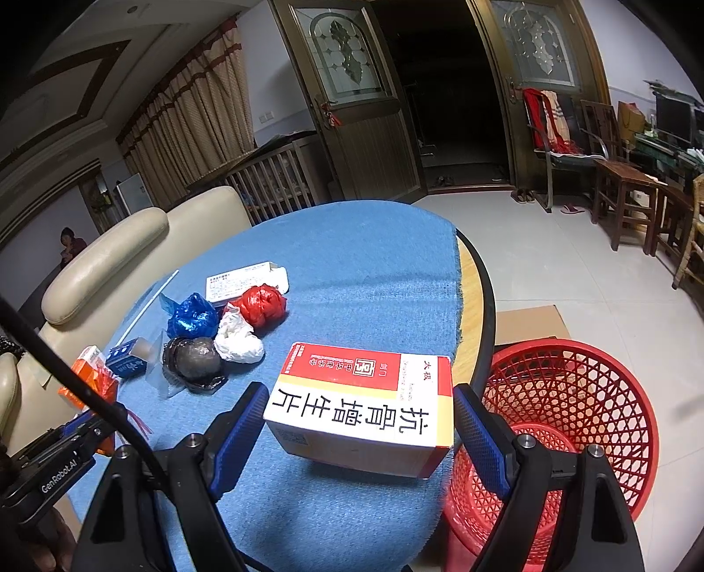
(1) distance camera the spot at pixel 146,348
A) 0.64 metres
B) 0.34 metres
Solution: B)
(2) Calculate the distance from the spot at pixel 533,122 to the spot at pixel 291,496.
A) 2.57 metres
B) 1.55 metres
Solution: A)
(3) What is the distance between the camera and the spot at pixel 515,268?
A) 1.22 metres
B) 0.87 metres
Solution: A)
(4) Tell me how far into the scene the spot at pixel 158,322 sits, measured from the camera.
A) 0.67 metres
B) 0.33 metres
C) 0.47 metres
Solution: C)
